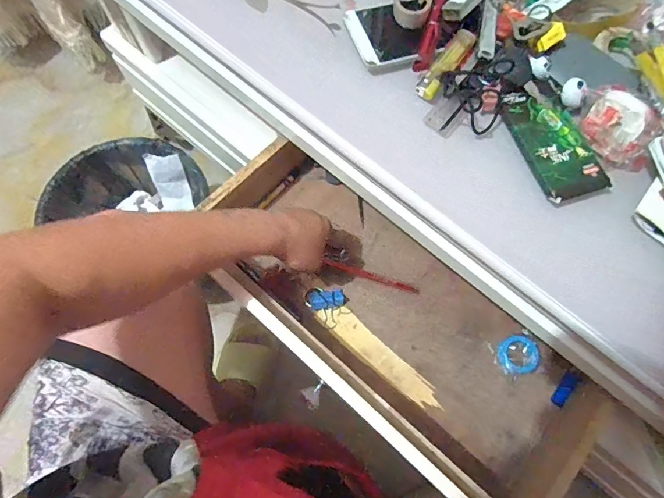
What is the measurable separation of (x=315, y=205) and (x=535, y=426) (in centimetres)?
39.8

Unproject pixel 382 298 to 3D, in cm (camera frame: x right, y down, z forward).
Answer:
(6.8, 6.6, 52.9)

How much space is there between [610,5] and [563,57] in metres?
0.087

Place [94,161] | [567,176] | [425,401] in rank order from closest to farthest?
[567,176]
[425,401]
[94,161]

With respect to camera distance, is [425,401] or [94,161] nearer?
[425,401]

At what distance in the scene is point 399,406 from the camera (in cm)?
48.3

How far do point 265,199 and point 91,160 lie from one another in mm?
321

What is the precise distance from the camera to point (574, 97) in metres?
0.365

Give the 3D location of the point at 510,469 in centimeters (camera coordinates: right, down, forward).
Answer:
(20.8, 25.7, 45.3)

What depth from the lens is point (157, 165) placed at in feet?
2.217

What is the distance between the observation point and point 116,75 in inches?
39.24

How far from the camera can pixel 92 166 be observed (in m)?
0.678

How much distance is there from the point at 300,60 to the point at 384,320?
0.327 meters

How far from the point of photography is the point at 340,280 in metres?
0.533

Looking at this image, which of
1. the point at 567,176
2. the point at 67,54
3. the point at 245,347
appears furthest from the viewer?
the point at 67,54

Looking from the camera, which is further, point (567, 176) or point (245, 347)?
point (245, 347)

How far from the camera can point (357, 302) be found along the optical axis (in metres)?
0.525

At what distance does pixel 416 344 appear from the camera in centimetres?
51.6

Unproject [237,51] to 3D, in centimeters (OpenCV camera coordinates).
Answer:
(-10.2, -21.6, 44.9)

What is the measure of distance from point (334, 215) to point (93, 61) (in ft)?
2.543

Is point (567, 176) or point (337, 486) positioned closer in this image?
point (567, 176)

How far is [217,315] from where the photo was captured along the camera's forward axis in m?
0.822

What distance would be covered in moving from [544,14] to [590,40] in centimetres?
5.9
